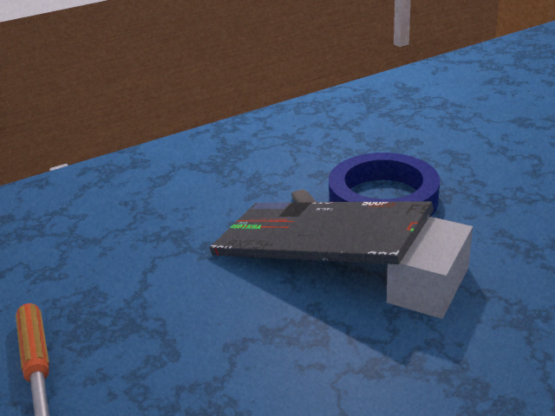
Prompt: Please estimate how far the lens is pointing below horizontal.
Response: 33°

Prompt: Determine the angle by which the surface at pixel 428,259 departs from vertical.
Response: 90°

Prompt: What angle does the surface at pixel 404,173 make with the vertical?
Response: 0°

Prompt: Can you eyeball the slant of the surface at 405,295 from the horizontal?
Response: 90°

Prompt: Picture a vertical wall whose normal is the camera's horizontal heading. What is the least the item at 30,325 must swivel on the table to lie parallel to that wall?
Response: 68°

